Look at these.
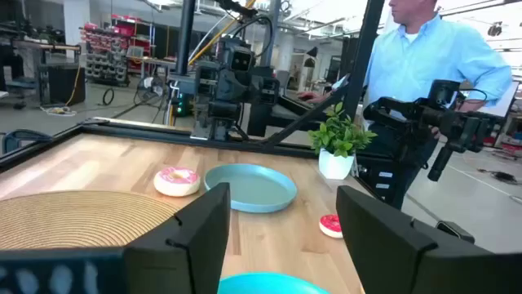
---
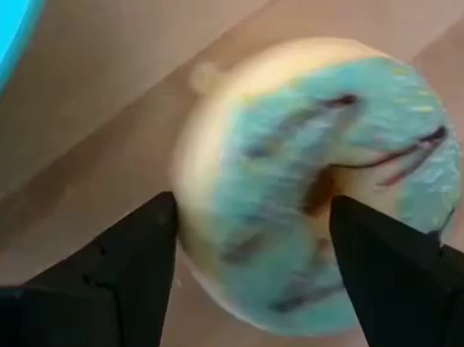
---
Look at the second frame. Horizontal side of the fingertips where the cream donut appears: right
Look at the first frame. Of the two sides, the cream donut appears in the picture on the left.
